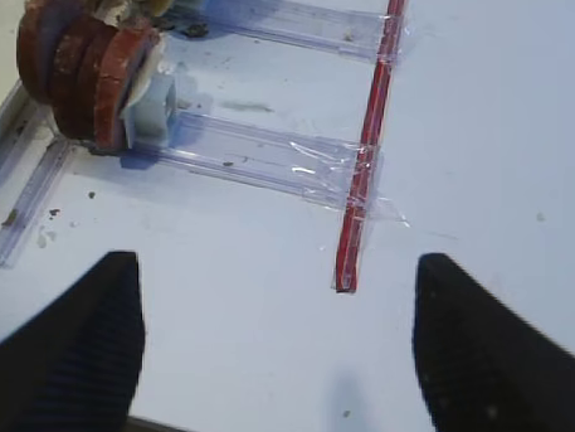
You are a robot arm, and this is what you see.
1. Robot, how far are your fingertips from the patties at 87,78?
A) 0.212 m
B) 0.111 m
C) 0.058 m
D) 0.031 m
A
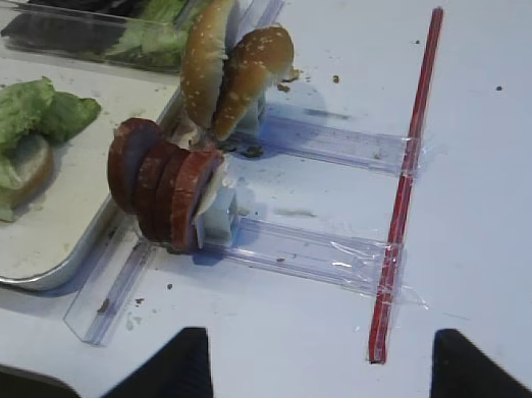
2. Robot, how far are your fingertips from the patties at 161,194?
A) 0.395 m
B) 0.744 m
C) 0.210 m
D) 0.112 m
C
